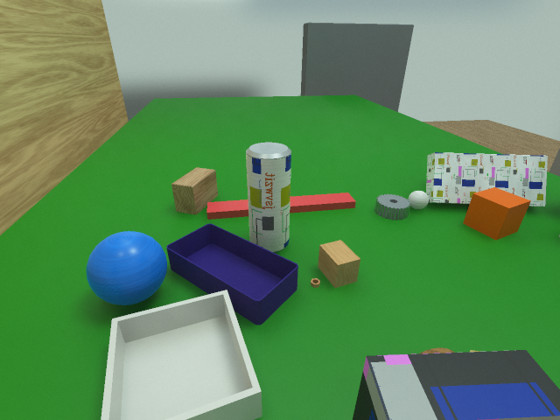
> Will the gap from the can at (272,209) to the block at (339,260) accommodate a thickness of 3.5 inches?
No
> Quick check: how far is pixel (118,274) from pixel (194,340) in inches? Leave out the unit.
3.6
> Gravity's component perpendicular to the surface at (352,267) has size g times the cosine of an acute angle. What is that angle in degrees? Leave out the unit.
90
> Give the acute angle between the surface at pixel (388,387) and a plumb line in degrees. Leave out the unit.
90
